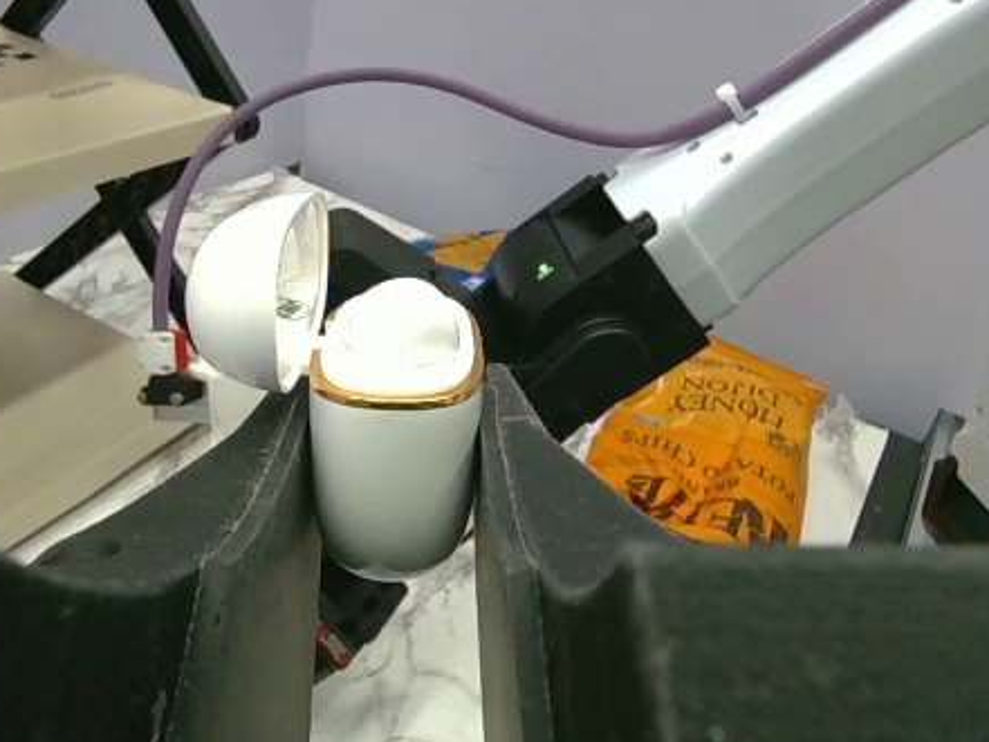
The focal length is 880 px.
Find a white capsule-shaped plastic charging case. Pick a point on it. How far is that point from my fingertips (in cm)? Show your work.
Where the fingertips would meet: pixel (403, 386), depth ≈ 14.9 cm
White capsule-shaped plastic charging case: pixel (398, 359), depth ≈ 10.8 cm
Ahead = object depth - fingertip depth = 10.8 - 14.9 = -4.1 cm
Right of the fingertips ≈ 0.1 cm
Down from the fingertips ≈ -0.8 cm
Distance = √(ahead² + right² + down²) = √((-4.1)² + 0.1² + (-0.8)²) = 4.2 cm
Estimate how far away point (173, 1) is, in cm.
54.4
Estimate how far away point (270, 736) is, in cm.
8.6
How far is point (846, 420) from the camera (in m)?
0.750
